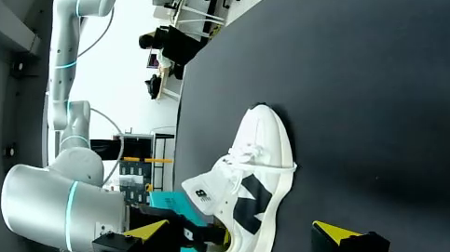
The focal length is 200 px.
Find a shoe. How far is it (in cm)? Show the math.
Location: (248, 175)
Opposite edges: (195, 205), (295, 170)
Apparent span = sqrt((295 - 195)^2 + (205 - 170)^2) = 106 px
Real span ≈ 15.4 cm
Distance = focal length * real span / apparent span = 200 * 15.4 / 106 = 29.1 cm
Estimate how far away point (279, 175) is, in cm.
28.5
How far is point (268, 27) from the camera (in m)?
0.378
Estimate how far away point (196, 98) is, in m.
0.795
